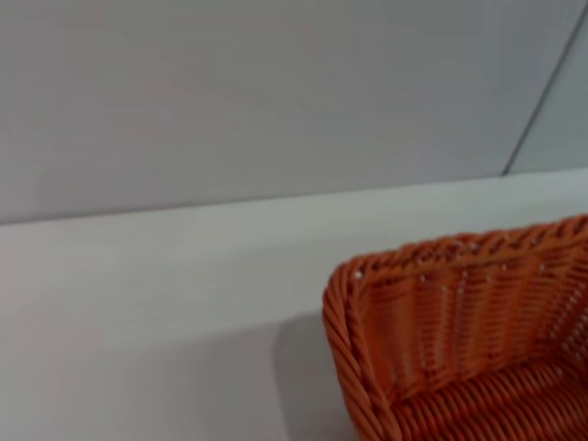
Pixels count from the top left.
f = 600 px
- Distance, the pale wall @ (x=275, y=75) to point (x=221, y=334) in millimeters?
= 166
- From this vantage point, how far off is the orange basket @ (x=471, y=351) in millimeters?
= 362
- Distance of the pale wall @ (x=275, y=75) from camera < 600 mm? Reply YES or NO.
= YES
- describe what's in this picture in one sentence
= an empty-looking orange-red woven basket sits on a white surface in front of a pale grey wall, with part of the basket cut off by the edge of the photo.
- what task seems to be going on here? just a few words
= unclear, maybe approaching a basket
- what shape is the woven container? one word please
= rectangular
